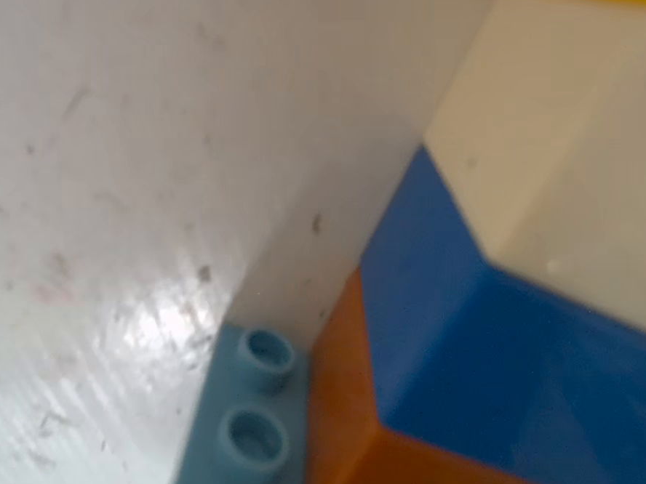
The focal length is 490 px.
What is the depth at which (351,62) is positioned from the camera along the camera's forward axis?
67 mm

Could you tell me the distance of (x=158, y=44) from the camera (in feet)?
0.212

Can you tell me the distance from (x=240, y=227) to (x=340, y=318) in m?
0.021

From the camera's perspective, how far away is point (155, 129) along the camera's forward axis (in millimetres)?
69

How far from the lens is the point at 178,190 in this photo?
0.073 meters

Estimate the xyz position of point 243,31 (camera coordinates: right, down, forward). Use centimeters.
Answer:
(-1.1, -2.6, 6.5)

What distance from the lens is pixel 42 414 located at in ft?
0.300

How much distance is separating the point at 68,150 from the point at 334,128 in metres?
0.039

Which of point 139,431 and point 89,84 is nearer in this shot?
point 89,84

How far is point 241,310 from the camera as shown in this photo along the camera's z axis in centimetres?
8.3

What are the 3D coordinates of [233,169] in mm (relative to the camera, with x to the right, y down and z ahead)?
(-14, -10, 73)

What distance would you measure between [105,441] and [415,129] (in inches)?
3.22

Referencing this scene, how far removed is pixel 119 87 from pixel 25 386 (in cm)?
5.8

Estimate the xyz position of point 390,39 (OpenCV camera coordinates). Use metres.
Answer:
(0.009, -0.025, 0.067)

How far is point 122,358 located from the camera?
0.087 meters

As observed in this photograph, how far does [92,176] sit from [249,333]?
0.033m

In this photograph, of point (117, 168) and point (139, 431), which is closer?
point (117, 168)

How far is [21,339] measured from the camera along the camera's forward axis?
0.273 ft

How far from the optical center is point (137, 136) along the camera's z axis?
70mm

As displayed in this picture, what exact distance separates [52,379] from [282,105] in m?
0.065
